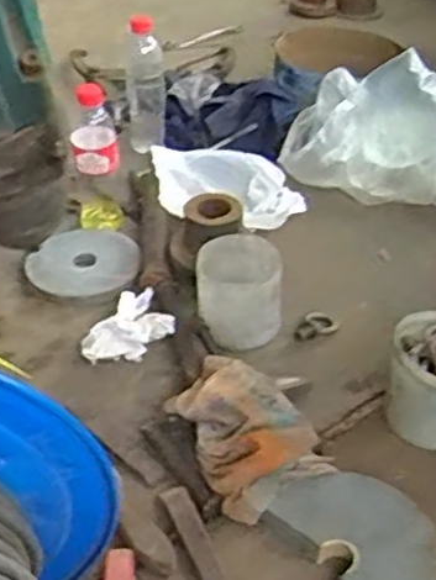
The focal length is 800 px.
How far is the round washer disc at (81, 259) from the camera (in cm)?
107.4
